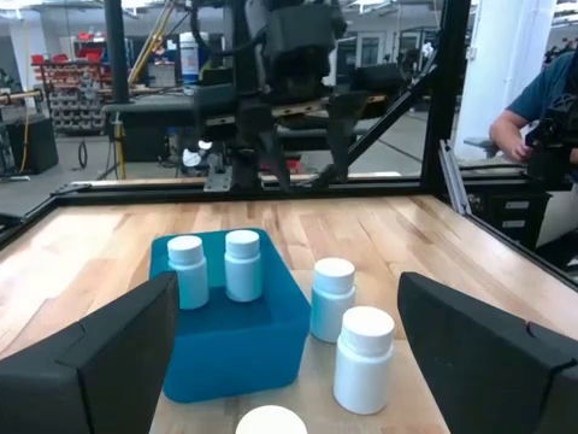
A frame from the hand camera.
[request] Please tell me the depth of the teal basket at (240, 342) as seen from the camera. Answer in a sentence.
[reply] The z-distance from the camera to the teal basket at (240, 342) is 28.4 centimetres.
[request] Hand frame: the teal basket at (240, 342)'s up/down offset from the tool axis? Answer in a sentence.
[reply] In the gripper's frame, the teal basket at (240, 342) sits relative to its pointing line, up or down, at 12.5 centimetres down.
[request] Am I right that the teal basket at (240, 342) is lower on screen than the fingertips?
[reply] Yes.
